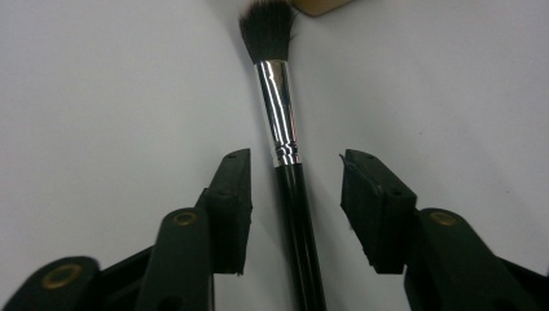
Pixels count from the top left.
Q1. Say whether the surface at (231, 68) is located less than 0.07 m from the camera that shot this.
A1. no

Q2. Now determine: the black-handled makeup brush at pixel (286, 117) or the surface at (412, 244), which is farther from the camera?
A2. It's the black-handled makeup brush at pixel (286, 117).

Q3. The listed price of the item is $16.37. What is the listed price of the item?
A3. $16.37

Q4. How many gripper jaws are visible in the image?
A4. There are two gripper jaws visible.

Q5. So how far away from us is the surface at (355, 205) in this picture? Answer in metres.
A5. Roughly 0.088 m.

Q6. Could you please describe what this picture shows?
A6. The picture shows a brush with dark bristles, a shiny silver ferrule and a black handle lying on a pale surface between dark gripper jaws.

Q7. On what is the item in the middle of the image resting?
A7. On a plain whitish surface

